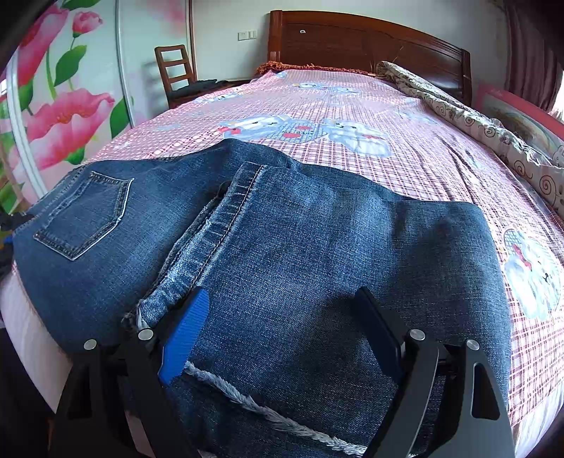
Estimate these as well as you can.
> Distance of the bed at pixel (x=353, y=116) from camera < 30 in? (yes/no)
Yes
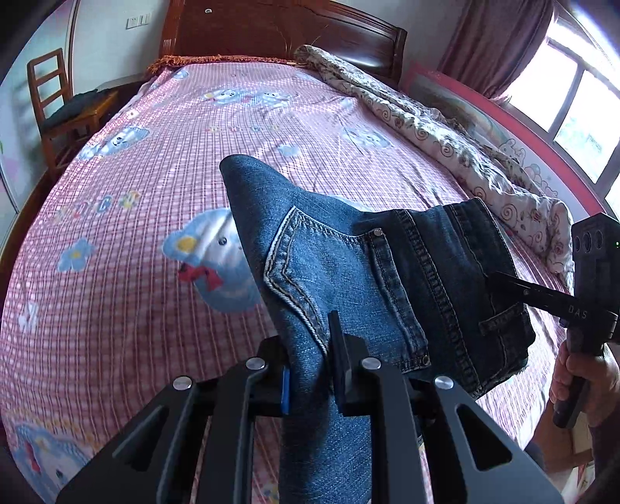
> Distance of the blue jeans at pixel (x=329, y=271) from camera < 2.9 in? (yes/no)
No
